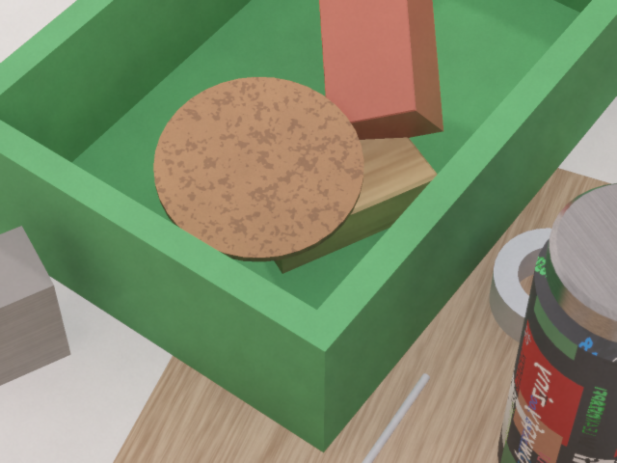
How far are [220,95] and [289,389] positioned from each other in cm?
14.1

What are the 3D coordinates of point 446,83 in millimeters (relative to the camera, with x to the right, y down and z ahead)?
(69, -74, 697)

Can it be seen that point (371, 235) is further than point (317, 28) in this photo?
No

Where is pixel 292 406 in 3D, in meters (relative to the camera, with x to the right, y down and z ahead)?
(-0.006, 0.070, 0.561)

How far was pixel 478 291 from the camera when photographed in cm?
62.2

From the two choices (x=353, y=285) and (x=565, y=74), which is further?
(x=565, y=74)

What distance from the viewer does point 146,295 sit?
0.578m

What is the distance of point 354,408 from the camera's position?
0.578 m

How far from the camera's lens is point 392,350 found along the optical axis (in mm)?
585

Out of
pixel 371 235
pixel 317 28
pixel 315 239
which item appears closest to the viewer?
pixel 315 239

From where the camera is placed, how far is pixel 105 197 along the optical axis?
559 millimetres

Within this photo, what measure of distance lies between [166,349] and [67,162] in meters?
0.093

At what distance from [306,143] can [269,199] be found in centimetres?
3.2

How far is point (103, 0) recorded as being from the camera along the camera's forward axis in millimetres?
630

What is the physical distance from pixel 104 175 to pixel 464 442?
21.3 cm

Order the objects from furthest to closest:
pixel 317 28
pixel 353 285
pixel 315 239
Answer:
pixel 317 28
pixel 315 239
pixel 353 285

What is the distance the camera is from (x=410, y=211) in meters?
0.554

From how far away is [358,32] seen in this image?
24.46 inches

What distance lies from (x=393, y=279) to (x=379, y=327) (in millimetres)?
25

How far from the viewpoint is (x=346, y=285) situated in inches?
20.94

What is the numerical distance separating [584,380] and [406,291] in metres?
0.112

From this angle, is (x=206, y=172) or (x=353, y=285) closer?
(x=353, y=285)

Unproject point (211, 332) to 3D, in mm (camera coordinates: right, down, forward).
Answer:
(-39, 40, 562)
